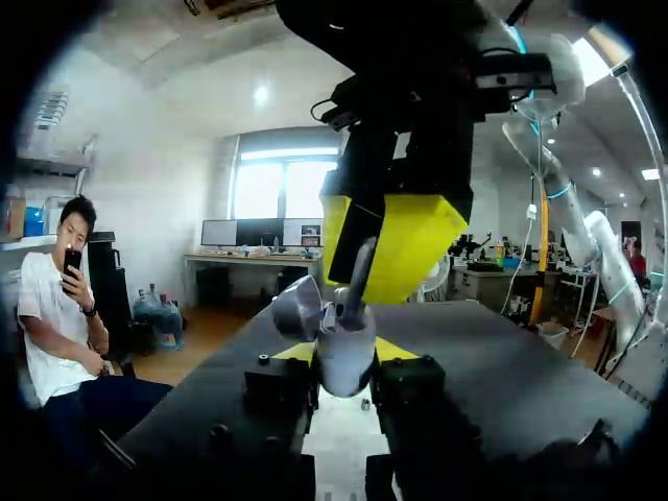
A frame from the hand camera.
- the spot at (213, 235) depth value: 2.45 m
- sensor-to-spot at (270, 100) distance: 1.99 m
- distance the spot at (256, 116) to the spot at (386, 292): 3.08 m
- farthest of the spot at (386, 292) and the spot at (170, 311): the spot at (170, 311)
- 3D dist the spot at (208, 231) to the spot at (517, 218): 4.20 m
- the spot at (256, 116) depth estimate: 2.27 m
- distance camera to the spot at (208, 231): 2.45 m
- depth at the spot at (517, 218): 2.35 m
